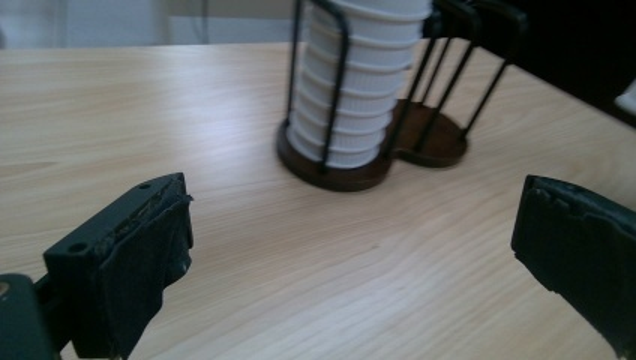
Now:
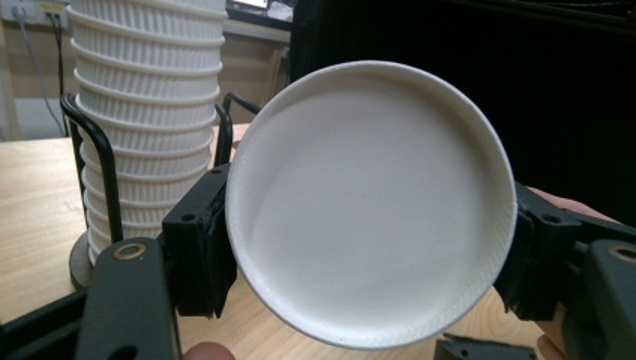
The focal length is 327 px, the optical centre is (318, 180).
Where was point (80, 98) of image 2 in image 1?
out of view
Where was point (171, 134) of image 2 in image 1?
[403, 24]
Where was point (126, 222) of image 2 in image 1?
[344, 110]
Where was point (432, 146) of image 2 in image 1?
out of view
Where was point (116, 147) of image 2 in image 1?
[352, 35]
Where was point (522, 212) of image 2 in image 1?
on the gripper
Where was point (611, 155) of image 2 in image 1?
out of view
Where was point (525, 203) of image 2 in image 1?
on the gripper
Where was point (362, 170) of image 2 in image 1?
out of view
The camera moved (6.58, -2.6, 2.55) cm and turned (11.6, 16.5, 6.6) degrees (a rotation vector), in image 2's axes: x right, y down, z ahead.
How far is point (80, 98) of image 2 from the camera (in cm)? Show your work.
Match in image 1: out of view, so can't triangulate
Depth by eye: about 18.1 cm
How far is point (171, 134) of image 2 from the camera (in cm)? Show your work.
Match in image 1: (403, 24)
Lens distortion: small
Corrected for the turn = (403, 24) rotated by (-11.6, -16.5, -6.6) degrees = (291, 99)
Parallax in x = 291 - 171 = 120 px
Pixels from centre = 291 - 318 = -27 px
Depth = (focal length * move right - pixels from centre * move ahead) / parallax = (327 * 6.58 - (-27) * 2.55) / 120 = (2151.66 - (-68.85)) / 120 = 2220.51 / 120 = 18.5 cm
